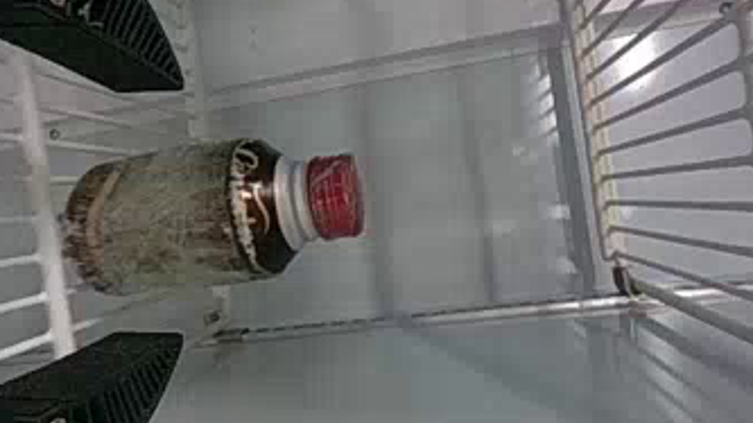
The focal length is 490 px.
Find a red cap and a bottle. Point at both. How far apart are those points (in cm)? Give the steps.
Red cap: pixel (335, 202), depth ~ 21.1 cm
Bottle: pixel (202, 213), depth ~ 20.2 cm
Difference in the image plane ~ 5.5 cm
Depth difference = 21.1 - 20.2 = 0.9 cm
Distance = sqrt(difference in the image plane**2 + depth difference**2) = sqrt(5.5**2 + 0.9**2) = 5.6 cm
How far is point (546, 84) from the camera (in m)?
0.35
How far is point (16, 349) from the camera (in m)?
0.19
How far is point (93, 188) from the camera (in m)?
0.22
